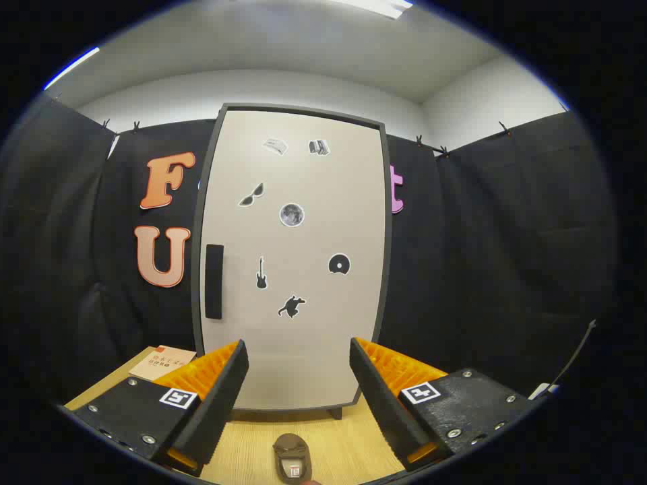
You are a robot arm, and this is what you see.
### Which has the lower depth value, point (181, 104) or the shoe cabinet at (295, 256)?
shoe cabinet at (295, 256)

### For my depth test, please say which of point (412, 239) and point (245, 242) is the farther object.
point (412, 239)

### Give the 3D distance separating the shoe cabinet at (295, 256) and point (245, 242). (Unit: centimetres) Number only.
9.0

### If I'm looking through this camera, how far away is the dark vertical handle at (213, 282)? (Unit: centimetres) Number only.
31.8

